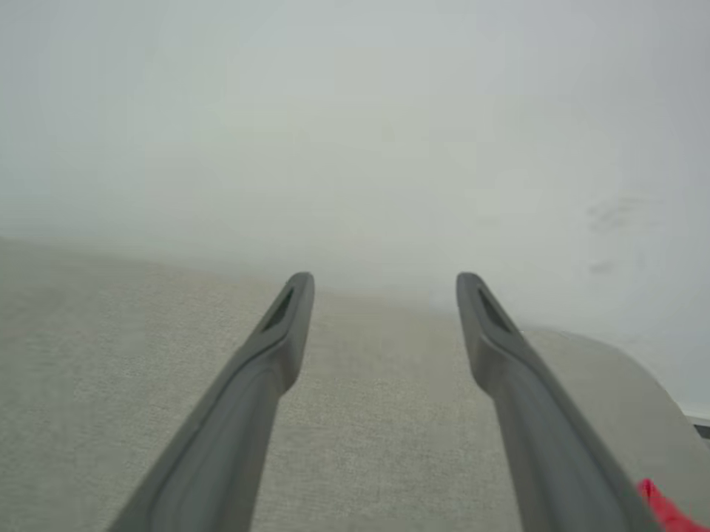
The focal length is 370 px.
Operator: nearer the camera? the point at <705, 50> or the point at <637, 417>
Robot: point at <637, 417>
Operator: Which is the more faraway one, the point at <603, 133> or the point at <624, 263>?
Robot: point at <624, 263>
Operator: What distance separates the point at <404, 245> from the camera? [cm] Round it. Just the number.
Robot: 62
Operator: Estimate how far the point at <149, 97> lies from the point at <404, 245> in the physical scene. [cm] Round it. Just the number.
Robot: 46
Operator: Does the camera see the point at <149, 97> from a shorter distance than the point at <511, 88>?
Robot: No.
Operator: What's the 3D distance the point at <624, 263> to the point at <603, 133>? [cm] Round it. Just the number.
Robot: 22
